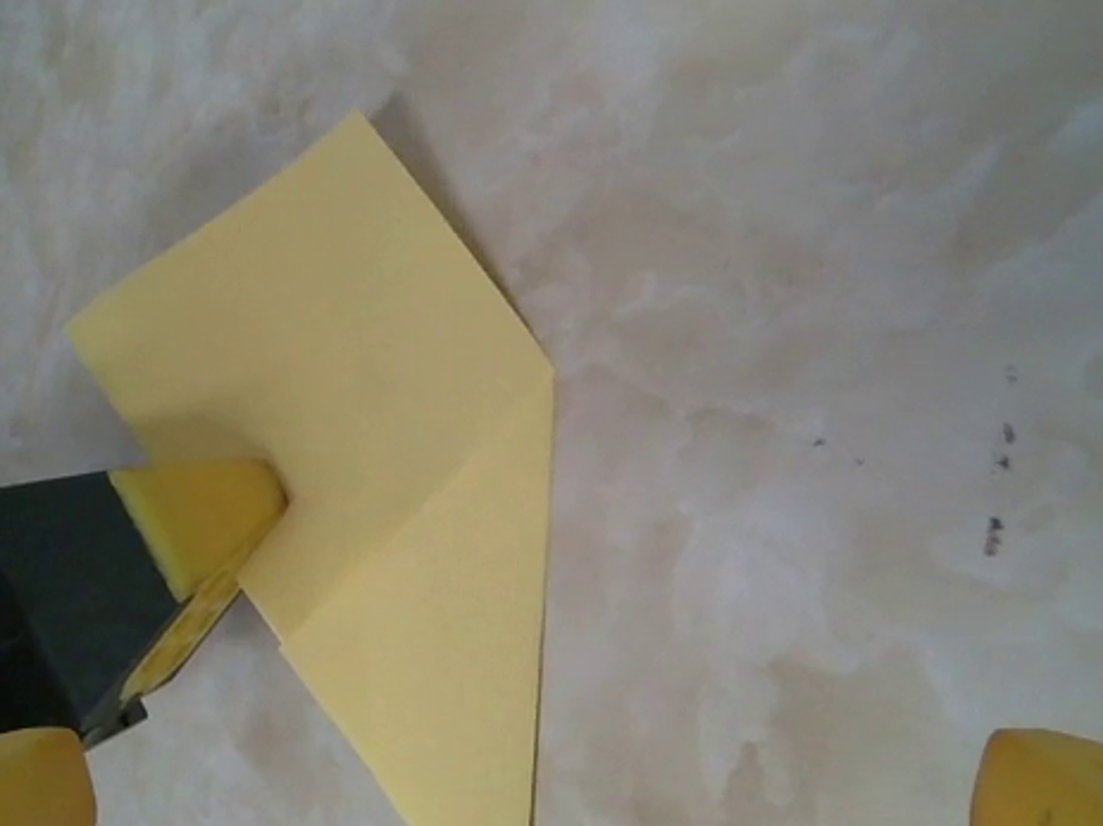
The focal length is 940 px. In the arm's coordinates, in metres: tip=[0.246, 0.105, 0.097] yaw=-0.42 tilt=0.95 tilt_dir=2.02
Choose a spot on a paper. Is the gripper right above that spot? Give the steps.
Paper: at (325, 336)
Where the gripper would land: (919, 674)
Offset right in the picture ≈ -0.139 m
Offset up in the picture ≈ 0.073 m
Picture right, in the arm's axes = (cos(yaw), sin(yaw)) = (cos(-0.42), sin(-0.42)) = (0.913, -0.408)
Picture up, in the arm's axes = (-sin(yaw), cos(yaw)) = (0.408, 0.913)
Move = offset right × picture right + offset up × picture up = -0.139 × (0.913, -0.408) + 0.073 × (0.408, 0.913) = (-0.097, 0.123) m
Target = tip + move = (0.246, 0.105) + (-0.097, 0.123) = (0.149, 0.228) m
Distance to move = √((-0.097)² + 0.123²) = 0.157 m
Lined up (within 0.02 m)? 0.157 ≥ 0.02, so no
